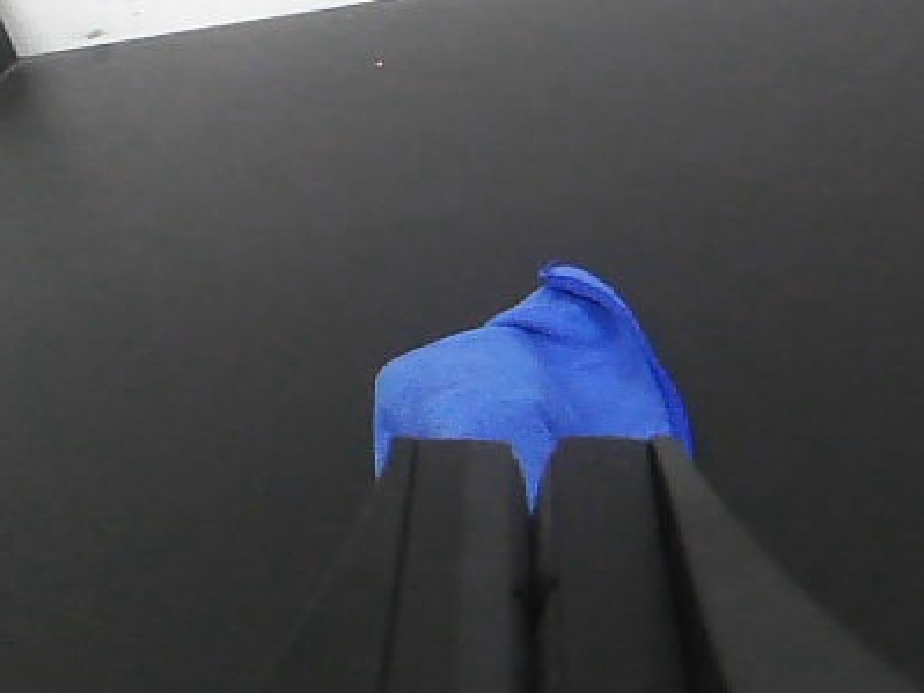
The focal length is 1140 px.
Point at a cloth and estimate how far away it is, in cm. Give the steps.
Pixel: (526, 369)
Edge pixels: (373, 442), (654, 349)
Apparent size = √((654 − 373)² + (442 − 349)²) = 296 px
Physical size ≈ 9.5 cm
Distance from the camera = focal length × physical size ÷ apparent size = 1140 × 9.5 ÷ 296 = 36.6 cm
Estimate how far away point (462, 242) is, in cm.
49.2
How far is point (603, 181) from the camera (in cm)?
51.9
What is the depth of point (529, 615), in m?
0.089
